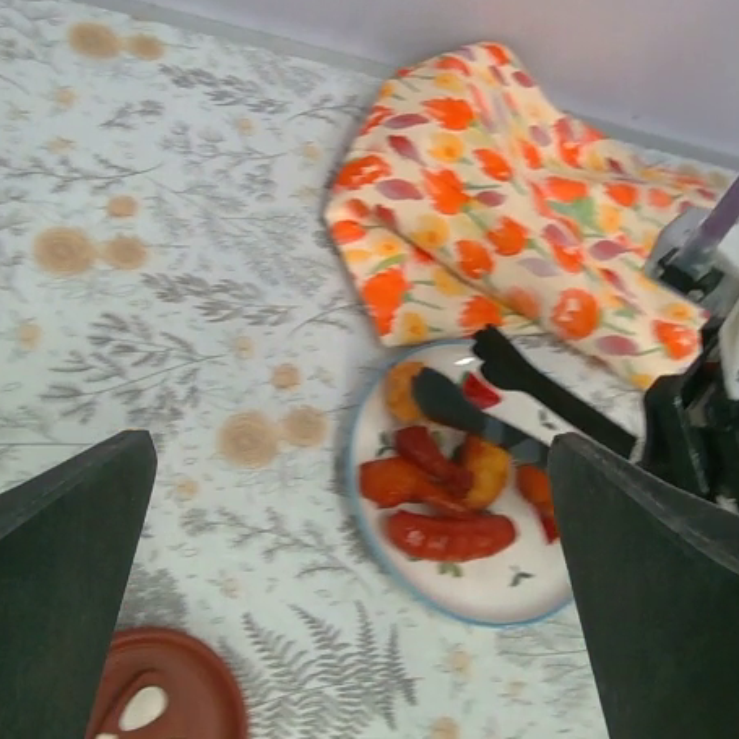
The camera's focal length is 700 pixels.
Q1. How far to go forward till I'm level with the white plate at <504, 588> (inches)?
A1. 4.0 in.

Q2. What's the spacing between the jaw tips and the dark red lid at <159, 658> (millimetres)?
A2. 295 mm.

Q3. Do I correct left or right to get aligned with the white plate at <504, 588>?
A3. Right.

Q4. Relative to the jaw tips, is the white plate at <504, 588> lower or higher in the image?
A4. Lower.

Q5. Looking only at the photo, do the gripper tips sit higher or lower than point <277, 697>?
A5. Higher.

